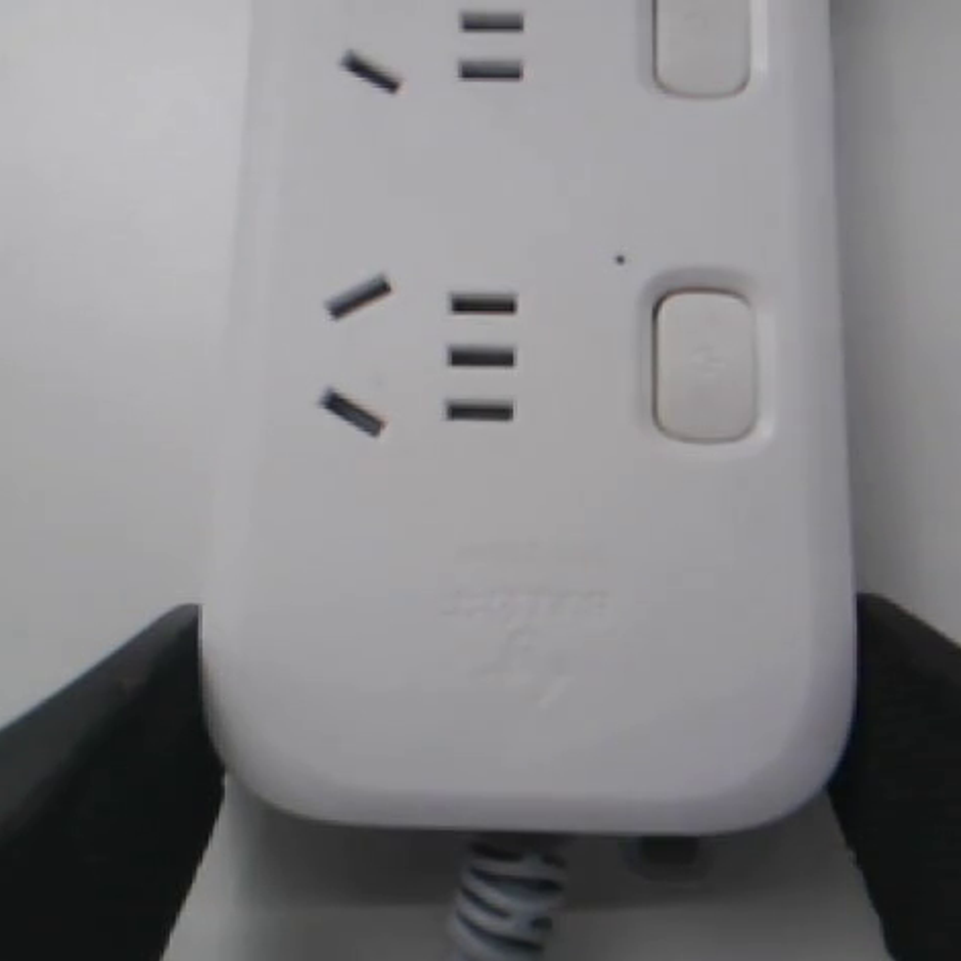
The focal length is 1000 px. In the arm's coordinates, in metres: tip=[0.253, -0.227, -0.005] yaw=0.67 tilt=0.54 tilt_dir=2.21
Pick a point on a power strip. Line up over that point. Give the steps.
Power strip: at (530, 583)
Spot straight below the gripper: (529, 713)
Error right in the image ≈ -0.001 m
Error up in the image ≈ 0.015 m
Image right, in the arm's axes = (cos(yaw), sin(yaw)) = (cos(0.67), sin(0.67)) = (0.784, 0.621)
Image up, in the arm's axes = (-sin(yaw), cos(yaw)) = (-0.621, 0.784)
Move = error right × image right + error up × image up = -0.001 × (0.784, 0.621) + 0.015 × (-0.621, 0.784) = (-0.010, 0.011) m
New position = tip + move = (0.253, -0.227) + (-0.010, 0.011) = (0.243, -0.216) m
Length of the move = √((-0.010)² + 0.011²) = 0.015 m
Already lined up (within 0.02 m)? 0.015 < 0.02, so yes
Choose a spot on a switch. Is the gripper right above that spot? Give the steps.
Switch: at (704, 328)
Spot straight below the gripper: (529, 713)
Error right in the image ≈ 0.019 m
Error up in the image ≈ 0.043 m
Image right, in the arm's axes = (cos(yaw), sin(yaw)) = (cos(0.67), sin(0.67)) = (0.784, 0.621)
Image up, in the arm's axes = (-sin(yaw), cos(yaw)) = (-0.621, 0.784)
Move = error right × image right + error up × image up = 0.019 × (0.784, 0.621) + 0.043 × (-0.621, 0.784) = (-0.012, 0.046) m
New position = tip + move = (0.253, -0.227) + (-0.012, 0.046) = (0.241, -0.181) m
Length of the move = √((-0.012)² + 0.046²) = 0.048 m
Lined up (within 0.02 m)? 0.048 ≥ 0.02, so no
